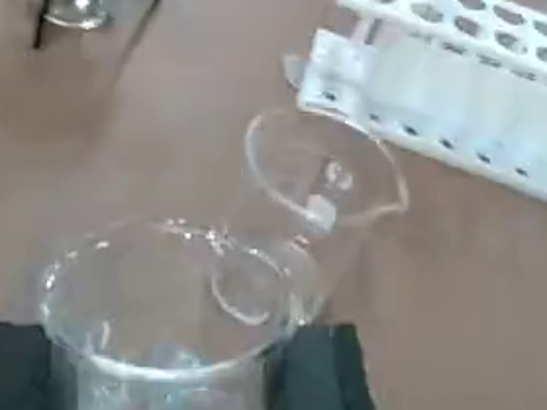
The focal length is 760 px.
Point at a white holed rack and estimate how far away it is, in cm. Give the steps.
Pixel: (489, 87)
Edge pixels: (459, 167), (520, 7)
Apparent size = sqrt((520 - 459)**2 + (167 - 7)**2) = 171 px
Real size ~ 11.7 cm
Depth = focal length * real size / apparent size = 760 * 11.7 / 171 = 52.0 cm
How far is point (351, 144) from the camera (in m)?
0.527
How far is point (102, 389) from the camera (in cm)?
13.0
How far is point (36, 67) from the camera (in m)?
0.511
